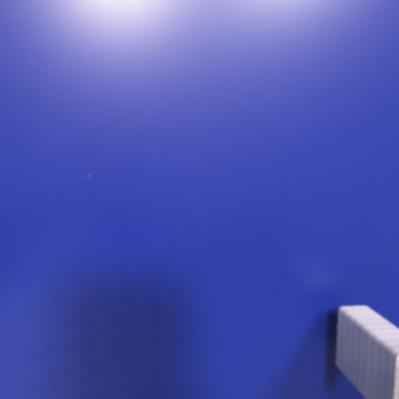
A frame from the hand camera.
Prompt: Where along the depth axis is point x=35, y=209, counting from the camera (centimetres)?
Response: 11.2 cm.

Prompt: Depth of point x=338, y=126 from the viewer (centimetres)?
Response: 12.2 cm.

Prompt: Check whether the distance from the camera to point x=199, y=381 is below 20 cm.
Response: Yes.

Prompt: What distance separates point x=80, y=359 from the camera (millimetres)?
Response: 120 mm.

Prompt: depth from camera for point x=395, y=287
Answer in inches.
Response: 5.2 in.

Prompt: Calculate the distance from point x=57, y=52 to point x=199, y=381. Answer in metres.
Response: 0.098 m.

